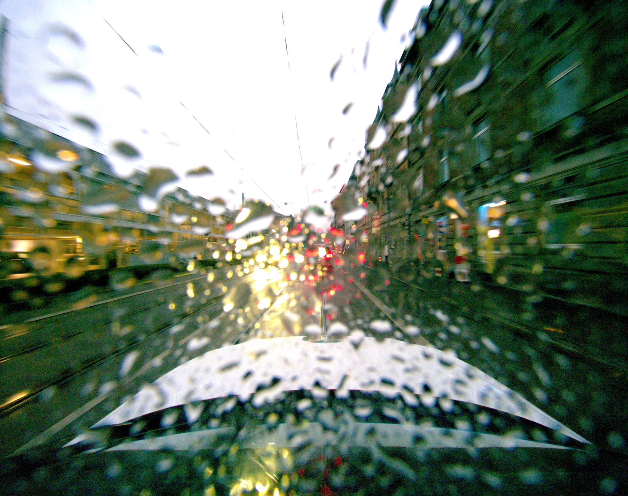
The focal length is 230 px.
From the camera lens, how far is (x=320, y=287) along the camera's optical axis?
1484 centimetres

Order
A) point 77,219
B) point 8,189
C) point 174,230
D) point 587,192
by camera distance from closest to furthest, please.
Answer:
1. point 587,192
2. point 8,189
3. point 77,219
4. point 174,230

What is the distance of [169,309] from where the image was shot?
6.05 m

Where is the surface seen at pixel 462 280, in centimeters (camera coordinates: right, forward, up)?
(590, 962, -136)

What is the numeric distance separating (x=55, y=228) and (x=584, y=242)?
864 inches

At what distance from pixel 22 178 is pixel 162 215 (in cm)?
734

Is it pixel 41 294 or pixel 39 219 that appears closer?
pixel 41 294

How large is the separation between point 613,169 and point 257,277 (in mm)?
12637

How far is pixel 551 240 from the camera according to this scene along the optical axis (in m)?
7.23

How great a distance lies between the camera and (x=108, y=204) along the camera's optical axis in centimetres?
1472

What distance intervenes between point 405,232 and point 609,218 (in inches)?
505

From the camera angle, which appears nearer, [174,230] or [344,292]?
[344,292]

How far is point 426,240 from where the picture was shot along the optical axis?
15.0 m

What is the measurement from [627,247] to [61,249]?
1008 inches

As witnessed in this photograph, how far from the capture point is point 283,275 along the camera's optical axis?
501 inches

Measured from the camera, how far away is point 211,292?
7.99 m

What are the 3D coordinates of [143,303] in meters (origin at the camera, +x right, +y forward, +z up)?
(-4.77, 6.40, -1.53)

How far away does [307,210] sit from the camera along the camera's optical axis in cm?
1812

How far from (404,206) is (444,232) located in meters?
5.49

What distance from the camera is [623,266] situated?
16.5 feet

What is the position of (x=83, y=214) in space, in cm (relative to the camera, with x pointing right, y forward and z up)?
(-1308, 1310, 177)

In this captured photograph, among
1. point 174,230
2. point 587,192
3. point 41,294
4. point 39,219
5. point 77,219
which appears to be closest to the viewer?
point 587,192

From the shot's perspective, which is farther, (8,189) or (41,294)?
(8,189)
